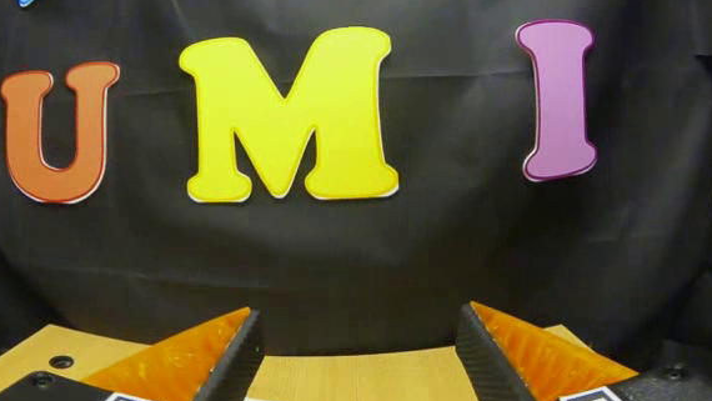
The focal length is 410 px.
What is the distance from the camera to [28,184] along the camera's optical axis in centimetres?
61.1

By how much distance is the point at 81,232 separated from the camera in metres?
0.638

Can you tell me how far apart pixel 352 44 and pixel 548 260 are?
57.1cm

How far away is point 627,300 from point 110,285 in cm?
105.0

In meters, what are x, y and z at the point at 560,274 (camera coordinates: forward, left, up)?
(0.703, -0.395, -0.177)

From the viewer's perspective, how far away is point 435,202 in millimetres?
650

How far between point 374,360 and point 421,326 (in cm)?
11.6

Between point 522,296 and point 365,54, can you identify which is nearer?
point 365,54

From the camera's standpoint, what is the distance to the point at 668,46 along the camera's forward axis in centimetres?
55.9

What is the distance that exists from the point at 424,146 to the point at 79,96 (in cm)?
63.7

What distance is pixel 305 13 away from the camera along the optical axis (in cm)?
57.2

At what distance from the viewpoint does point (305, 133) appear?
2.019 ft

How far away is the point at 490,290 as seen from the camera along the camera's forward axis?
2.303 ft

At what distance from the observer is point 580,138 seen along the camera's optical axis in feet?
2.068

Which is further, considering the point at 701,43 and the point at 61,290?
the point at 61,290

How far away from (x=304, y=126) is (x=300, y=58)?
4.94 inches

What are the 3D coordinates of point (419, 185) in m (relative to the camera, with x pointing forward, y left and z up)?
(0.643, -0.102, 0.026)

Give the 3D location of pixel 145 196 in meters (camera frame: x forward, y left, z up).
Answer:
(0.633, 0.367, -0.004)

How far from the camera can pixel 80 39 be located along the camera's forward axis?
0.568 metres

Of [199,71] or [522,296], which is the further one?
[522,296]

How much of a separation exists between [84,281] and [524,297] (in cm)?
86.1
